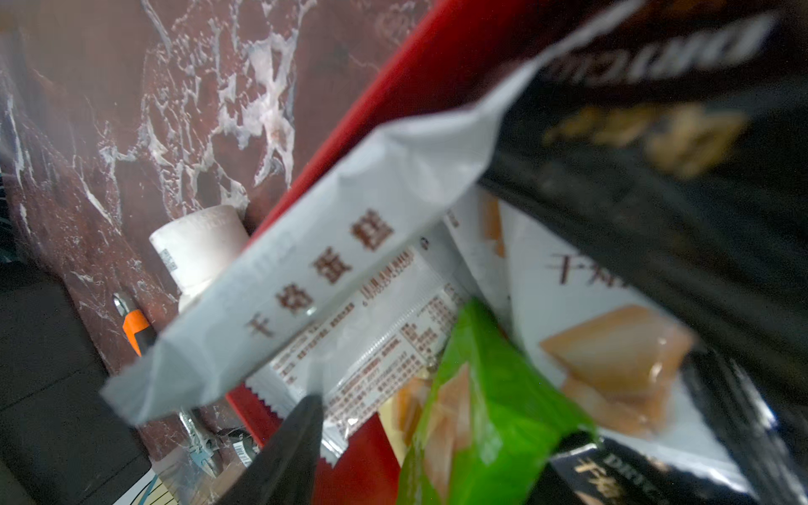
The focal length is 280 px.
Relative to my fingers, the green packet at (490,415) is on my right.
